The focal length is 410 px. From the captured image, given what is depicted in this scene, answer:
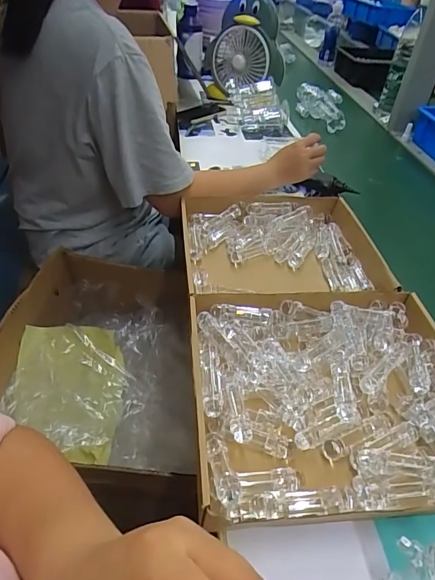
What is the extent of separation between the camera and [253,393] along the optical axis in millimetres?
483

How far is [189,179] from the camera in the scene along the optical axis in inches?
27.57

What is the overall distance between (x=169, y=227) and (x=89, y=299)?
0.921ft

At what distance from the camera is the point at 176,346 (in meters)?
0.81

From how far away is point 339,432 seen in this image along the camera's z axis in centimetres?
45.2

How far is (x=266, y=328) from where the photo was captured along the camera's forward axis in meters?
0.53

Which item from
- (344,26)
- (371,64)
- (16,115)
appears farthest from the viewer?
(344,26)

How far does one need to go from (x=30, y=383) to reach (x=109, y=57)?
0.55 metres

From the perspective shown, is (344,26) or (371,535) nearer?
(371,535)

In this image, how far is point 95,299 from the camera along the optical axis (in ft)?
2.92

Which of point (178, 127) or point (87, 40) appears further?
point (178, 127)

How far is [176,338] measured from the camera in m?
0.82

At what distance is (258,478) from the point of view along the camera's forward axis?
40.7cm

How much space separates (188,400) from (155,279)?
26.0 cm

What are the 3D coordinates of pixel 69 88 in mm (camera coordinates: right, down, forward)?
(-238, -324, 660)

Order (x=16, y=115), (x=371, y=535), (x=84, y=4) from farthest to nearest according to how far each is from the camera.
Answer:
(x=16, y=115)
(x=84, y=4)
(x=371, y=535)

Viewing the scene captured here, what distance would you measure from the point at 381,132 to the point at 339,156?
15.1cm

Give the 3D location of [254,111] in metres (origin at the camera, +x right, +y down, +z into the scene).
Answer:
(0.105, -0.507, 1.167)

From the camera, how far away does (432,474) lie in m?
0.40

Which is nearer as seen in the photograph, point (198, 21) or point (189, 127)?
point (189, 127)

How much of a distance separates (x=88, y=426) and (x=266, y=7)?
1285 millimetres

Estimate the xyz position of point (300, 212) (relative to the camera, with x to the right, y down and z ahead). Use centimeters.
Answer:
(15.2, -14.1, 75.1)

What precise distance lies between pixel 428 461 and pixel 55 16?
806 mm
